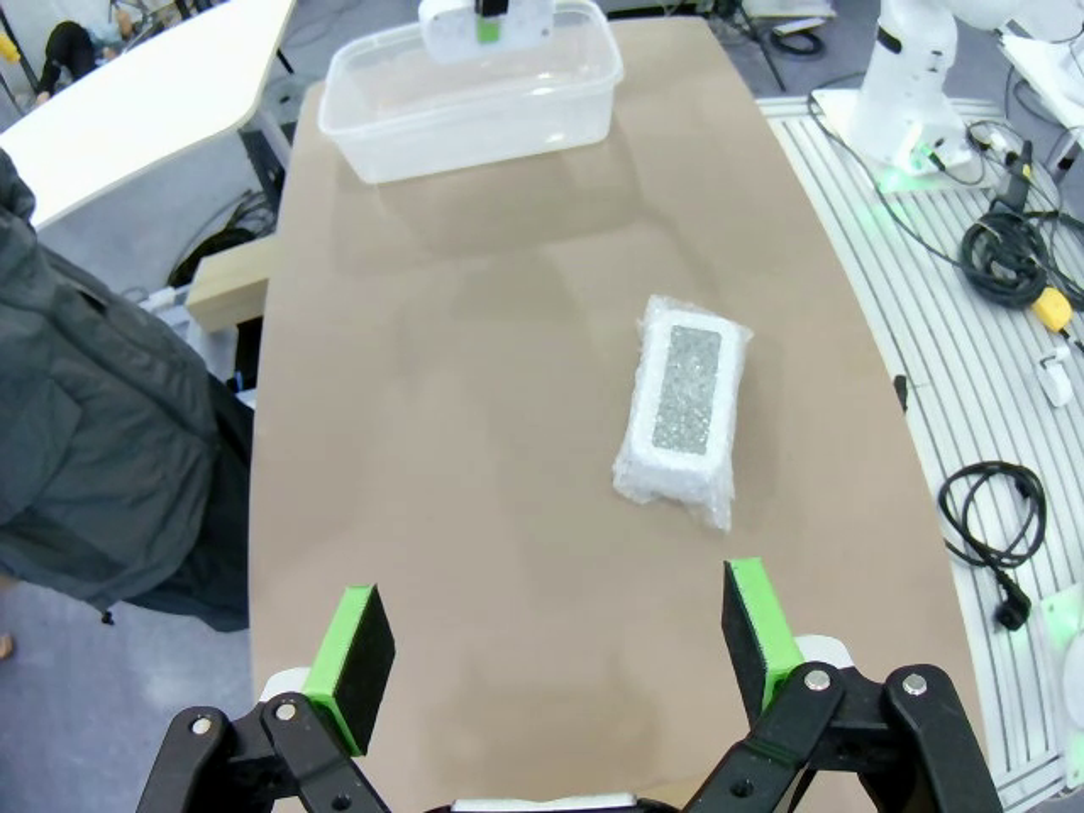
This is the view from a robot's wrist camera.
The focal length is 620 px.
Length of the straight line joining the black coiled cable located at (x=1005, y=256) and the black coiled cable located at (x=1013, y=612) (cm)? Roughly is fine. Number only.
48
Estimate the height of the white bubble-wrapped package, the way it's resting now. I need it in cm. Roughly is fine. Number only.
6
